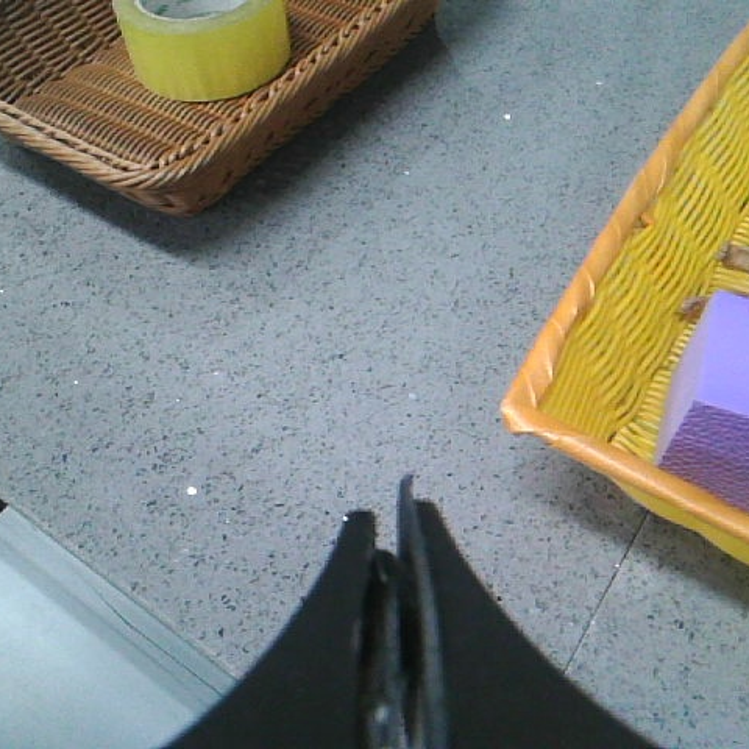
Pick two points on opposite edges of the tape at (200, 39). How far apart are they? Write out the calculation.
True size ≈ 10.5 cm
Opposite edges: (127, 50), (289, 50)
Size in pixels = 289 − 127 = 162 px
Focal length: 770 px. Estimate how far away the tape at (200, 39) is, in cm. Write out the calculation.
Depth = focal length × true size ÷ size in pixels = 770 × 10.5 ÷ 162 = 49.9 cm
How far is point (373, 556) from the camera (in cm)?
9.5
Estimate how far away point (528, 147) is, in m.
0.489
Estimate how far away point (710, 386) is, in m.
0.280
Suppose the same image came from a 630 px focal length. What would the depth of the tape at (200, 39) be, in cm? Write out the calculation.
Depth = focal length × true size ÷ size in pixels = 630 × 10.5 ÷ 162 = 40.8 cm
